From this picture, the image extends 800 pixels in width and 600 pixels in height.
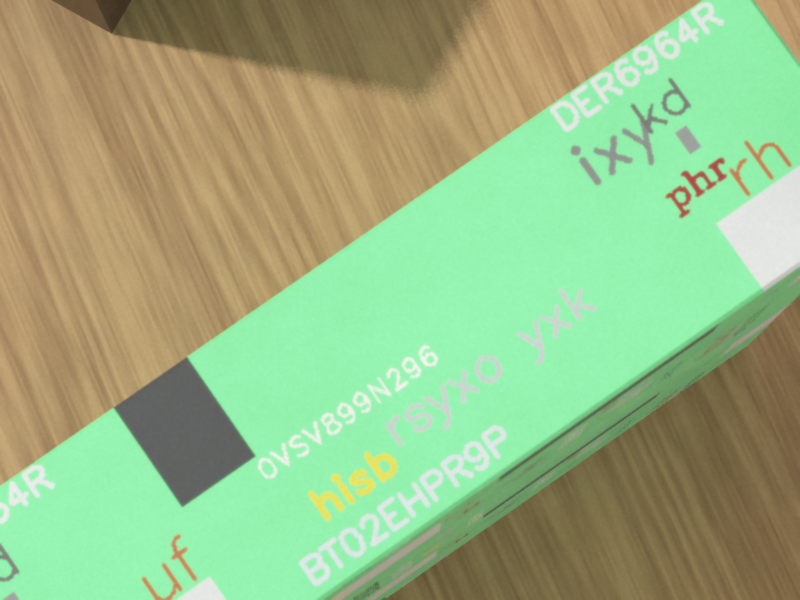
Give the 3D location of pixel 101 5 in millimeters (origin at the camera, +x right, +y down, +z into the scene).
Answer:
(-81, -80, 881)

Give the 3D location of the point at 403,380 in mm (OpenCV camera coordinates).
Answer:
(1, 15, 618)

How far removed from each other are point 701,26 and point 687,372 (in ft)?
0.55

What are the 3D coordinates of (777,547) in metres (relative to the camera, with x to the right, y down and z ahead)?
(0.105, 0.069, 0.899)

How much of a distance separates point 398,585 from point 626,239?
256 mm

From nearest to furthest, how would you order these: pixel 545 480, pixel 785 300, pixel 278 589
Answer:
pixel 278 589 → pixel 785 300 → pixel 545 480

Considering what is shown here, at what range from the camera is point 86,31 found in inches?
36.07

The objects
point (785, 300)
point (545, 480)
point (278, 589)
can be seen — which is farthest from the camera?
point (545, 480)

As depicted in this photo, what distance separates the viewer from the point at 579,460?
34.48 inches

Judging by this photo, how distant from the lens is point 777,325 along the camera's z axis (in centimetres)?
90.6

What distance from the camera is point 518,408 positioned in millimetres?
617

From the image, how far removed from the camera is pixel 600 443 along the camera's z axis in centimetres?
85.6

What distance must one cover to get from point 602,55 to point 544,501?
12.7 centimetres

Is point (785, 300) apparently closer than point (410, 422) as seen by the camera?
No

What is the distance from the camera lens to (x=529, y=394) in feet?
2.03

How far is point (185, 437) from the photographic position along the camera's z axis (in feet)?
2.02

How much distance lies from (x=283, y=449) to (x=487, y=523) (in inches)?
9.89

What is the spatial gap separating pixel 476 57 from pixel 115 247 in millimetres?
115

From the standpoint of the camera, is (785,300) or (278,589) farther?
(785,300)

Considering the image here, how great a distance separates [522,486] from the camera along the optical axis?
30.08 inches

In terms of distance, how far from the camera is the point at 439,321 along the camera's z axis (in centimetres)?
61.9

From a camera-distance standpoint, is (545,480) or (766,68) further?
(545,480)

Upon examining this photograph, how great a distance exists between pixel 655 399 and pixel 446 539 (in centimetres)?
7.9
